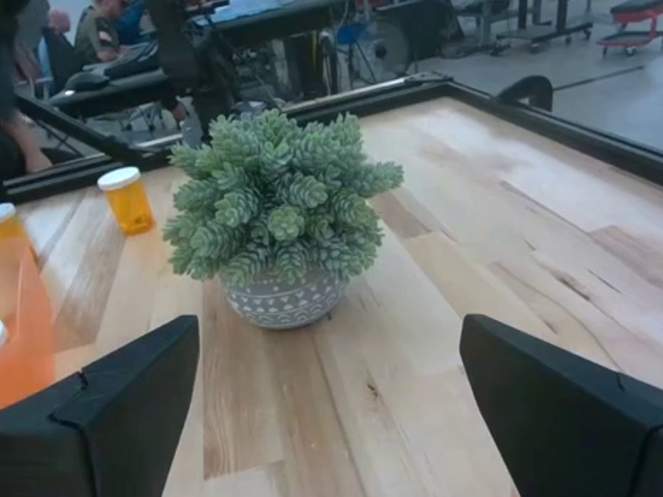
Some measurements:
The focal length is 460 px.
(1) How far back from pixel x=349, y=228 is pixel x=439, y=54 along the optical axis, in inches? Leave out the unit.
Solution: 167.0
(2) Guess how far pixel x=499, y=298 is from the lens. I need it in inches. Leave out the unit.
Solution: 12.7
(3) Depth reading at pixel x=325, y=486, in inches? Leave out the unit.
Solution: 8.8
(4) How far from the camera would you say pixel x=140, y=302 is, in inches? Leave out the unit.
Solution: 15.1
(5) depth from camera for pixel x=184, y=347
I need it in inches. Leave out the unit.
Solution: 3.6
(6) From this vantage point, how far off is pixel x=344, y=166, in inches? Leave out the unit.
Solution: 11.1
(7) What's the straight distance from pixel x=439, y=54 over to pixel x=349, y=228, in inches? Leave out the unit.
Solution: 186.7
